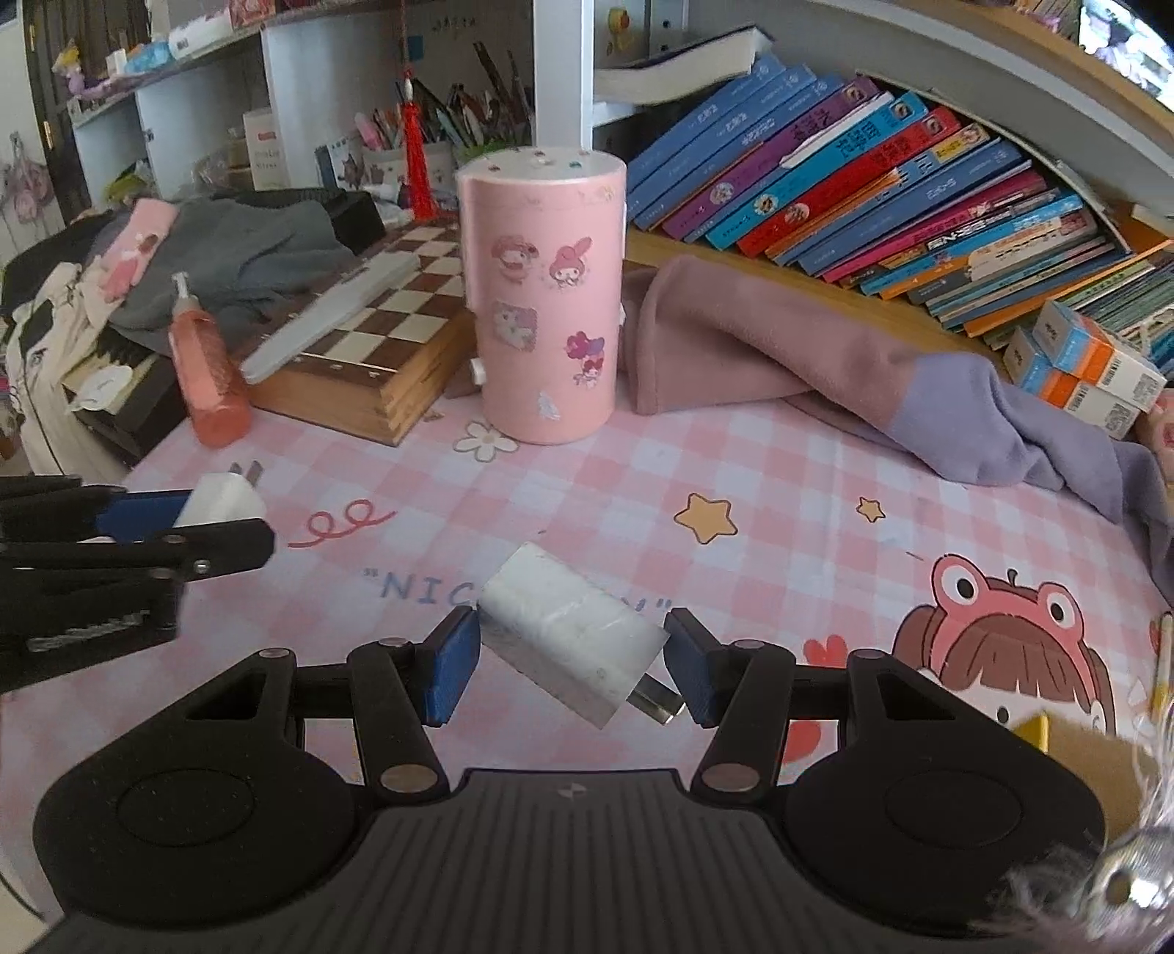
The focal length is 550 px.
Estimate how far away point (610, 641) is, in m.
0.122
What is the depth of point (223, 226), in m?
0.440
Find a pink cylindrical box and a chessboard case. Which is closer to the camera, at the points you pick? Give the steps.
Pink cylindrical box: at (540, 213), depth ≈ 22.4 cm
Chessboard case: at (368, 379), depth ≈ 30.0 cm
Compare the depths: 22.4 < 30.0
Closer to the camera: pink cylindrical box
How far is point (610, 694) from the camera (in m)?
0.117
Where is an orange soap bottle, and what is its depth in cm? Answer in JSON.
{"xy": [218, 405], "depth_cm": 30.1}
